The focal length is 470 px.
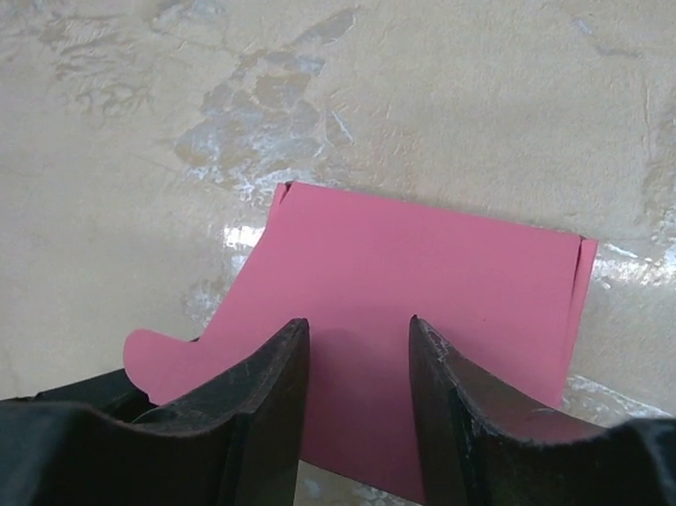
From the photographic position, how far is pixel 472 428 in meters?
0.063

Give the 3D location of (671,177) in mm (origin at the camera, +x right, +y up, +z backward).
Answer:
(134, 30, -181)

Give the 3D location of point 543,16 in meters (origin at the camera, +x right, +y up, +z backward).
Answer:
(0.091, 0.105, -0.206)

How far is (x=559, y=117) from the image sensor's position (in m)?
0.198

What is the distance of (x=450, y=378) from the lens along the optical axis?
9.2 centimetres

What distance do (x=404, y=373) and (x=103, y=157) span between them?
0.215 meters

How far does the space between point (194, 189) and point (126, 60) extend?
3.67 inches

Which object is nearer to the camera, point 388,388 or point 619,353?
point 388,388

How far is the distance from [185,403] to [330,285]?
9.6cm

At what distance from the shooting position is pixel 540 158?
19.8 centimetres

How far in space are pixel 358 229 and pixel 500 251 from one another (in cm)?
5.5

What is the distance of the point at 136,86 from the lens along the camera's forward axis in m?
0.270

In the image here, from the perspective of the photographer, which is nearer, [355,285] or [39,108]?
[355,285]

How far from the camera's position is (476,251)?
17.0cm

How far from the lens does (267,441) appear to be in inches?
3.28

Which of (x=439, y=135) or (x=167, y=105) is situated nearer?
(x=439, y=135)

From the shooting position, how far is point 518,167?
200 millimetres

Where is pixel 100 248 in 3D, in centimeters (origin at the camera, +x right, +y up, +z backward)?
(-12.9, 0.2, -26.2)

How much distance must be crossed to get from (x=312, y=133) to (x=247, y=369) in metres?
0.157

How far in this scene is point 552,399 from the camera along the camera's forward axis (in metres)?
0.137

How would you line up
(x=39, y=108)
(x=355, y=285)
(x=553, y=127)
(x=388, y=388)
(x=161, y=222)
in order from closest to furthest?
1. (x=388, y=388)
2. (x=355, y=285)
3. (x=553, y=127)
4. (x=161, y=222)
5. (x=39, y=108)

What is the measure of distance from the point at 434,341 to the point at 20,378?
256 millimetres

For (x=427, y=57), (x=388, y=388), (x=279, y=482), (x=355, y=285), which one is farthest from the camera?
(x=427, y=57)
